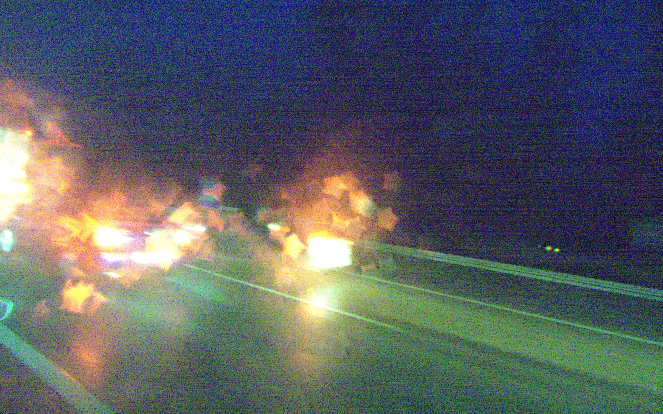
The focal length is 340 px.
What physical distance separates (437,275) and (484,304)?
4.08 metres

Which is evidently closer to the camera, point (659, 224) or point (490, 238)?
point (490, 238)

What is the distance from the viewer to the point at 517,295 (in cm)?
1079

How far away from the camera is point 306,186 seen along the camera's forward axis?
2603cm

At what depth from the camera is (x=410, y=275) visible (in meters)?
12.7

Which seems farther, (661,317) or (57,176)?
(57,176)

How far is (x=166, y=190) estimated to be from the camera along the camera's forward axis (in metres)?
33.0

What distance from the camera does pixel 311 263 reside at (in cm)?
768

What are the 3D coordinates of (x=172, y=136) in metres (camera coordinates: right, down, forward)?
(-16.35, -7.87, 34.72)

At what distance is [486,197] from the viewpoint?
18642 millimetres

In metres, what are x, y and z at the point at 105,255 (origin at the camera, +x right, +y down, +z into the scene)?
(-2.96, 0.50, 4.44)

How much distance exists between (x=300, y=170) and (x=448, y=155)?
32.1 m

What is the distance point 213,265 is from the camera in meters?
5.11

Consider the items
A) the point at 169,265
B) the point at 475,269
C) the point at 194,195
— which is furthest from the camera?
the point at 194,195

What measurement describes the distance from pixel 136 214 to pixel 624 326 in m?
9.88

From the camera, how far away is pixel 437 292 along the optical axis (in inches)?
343

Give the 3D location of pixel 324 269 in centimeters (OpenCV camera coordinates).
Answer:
(-19, 114, 748)

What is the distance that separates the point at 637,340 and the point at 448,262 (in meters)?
5.98

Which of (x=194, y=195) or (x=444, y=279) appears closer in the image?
(x=444, y=279)

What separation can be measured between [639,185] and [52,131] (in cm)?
3748

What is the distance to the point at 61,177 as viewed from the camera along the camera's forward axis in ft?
70.2

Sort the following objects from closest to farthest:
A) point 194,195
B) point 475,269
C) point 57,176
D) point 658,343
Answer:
point 658,343, point 475,269, point 194,195, point 57,176

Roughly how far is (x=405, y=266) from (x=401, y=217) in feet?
35.0
